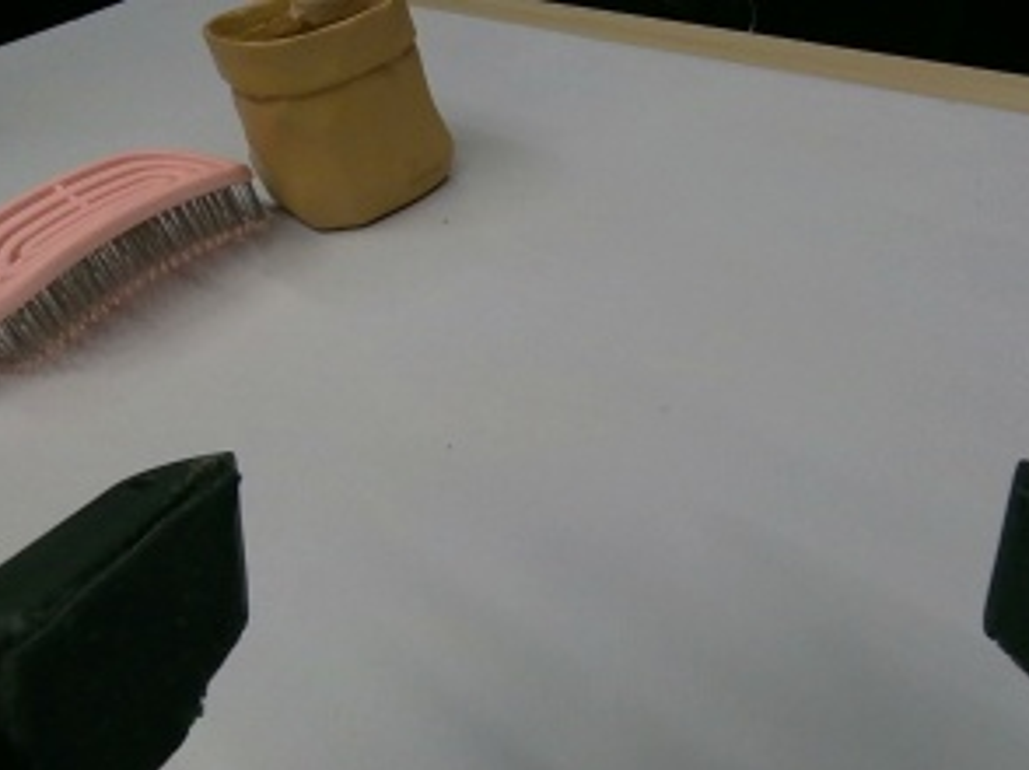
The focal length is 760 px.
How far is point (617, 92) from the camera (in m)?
0.384
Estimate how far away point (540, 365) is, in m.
0.247
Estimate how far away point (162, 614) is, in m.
0.075
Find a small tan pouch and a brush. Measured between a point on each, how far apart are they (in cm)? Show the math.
Small tan pouch: pixel (341, 117), depth: about 28.7 cm
Brush: pixel (57, 257), depth: about 26.8 cm
Gap across the image: about 11.1 cm
Depth gap = 28.7 - 26.8 = 1.9 cm
Total distance = sqrt(gap across the image^2 + depth gap^2) = sqrt(11.1^2 + 1.9^2) = 11.3 cm
